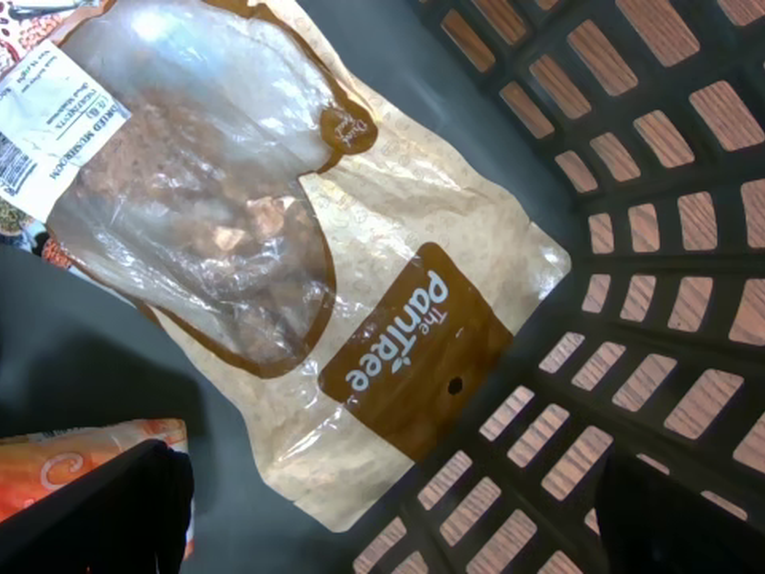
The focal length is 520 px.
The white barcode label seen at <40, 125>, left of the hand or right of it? left
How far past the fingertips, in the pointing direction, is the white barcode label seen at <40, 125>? 0.100 metres
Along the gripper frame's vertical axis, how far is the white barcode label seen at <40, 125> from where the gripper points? up 0.047 metres
